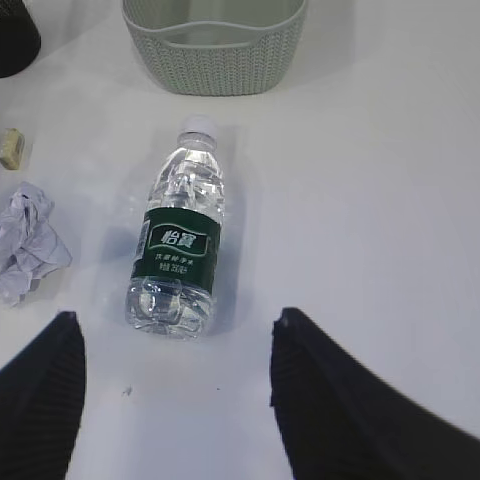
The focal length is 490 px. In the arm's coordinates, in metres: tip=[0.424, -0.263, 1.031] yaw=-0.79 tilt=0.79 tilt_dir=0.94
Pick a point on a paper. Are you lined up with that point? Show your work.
Paper: at (18, 249)
Where the gripper would land, going straight down: (224, 375)
Gap right in the picture ≈ -0.151 m
Gap up in the picture ≈ 0.093 m
Picture right, in the arm's axes = (cos(yaw), sin(yaw)) = (cos(-0.79), sin(-0.79)) = (0.704, -0.710)
Picture up, in the arm's axes = (-sin(yaw), cos(yaw)) = (0.710, 0.704)
Move = gap right × picture right + gap up × picture up = -0.151 × (0.704, -0.710) + 0.093 × (0.710, 0.704) = (-0.040, 0.173) m
Target = tip + move = (0.424, -0.263) + (-0.040, 0.173) = (0.384, -0.090) m
Length of the move = √((-0.040)² + 0.173²) = 0.178 m
Lined up (within 0.02 m)? 0.178 ≥ 0.02, so no
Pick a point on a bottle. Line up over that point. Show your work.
Bottle: at (169, 300)
Where the gripper would land, going straight down: (224, 375)
Gap right in the picture ≈ -0.033 m
Gap up in the picture ≈ 0.047 m
Picture right, in the arm's axes = (cos(yaw), sin(yaw)) = (cos(-0.79), sin(-0.79)) = (0.704, -0.710)
Picture up, in the arm's axes = (-sin(yaw), cos(yaw)) = (0.710, 0.704)
Move = gap right × picture right + gap up × picture up = -0.033 × (0.704, -0.710) + 0.047 × (0.710, 0.704) = (0.010, 0.057) m
Target = tip + move = (0.424, -0.263) + (0.010, 0.057) = (0.434, -0.206) m
Length of the move = √(0.010² + 0.057²) = 0.058 m
Lined up to begin with (within 0.02 m)? 0.058 ≥ 0.02, so no
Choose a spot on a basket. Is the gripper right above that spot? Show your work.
Basket: at (202, 47)
Where the gripper would land, going straight down: (224, 375)
Gap right in the picture ≈ -0.003 m
Gap up in the picture ≈ 0.244 m
Picture right, in the arm's axes = (cos(yaw), sin(yaw)) = (cos(-0.79), sin(-0.79)) = (0.704, -0.710)
Picture up, in the arm's axes = (-sin(yaw), cos(yaw)) = (0.710, 0.704)
Move = gap right × picture right + gap up × picture up = -0.003 × (0.704, -0.710) + 0.244 × (0.710, 0.704) = (0.171, 0.174) m
Target = tip + move = (0.424, -0.263) + (0.171, 0.174) = (0.595, -0.089) m
Length of the move = √(0.171² + 0.174²) = 0.244 m
Lined up (within 0.02 m)? 0.244 ≥ 0.02, so no
